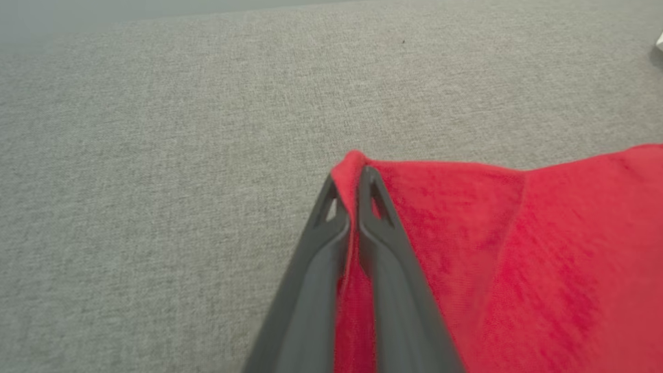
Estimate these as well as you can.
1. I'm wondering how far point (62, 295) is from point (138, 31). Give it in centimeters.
Roughly 19.3 centimeters.
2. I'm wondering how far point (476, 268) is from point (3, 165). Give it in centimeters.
Roughly 22.2 centimeters.
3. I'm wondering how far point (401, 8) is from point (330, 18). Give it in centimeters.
Roughly 5.8 centimeters.
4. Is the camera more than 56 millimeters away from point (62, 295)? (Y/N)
Y
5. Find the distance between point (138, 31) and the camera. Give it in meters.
I'd estimate 0.234 meters.
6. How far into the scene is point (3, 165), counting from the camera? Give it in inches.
I'd say 6.3 inches.
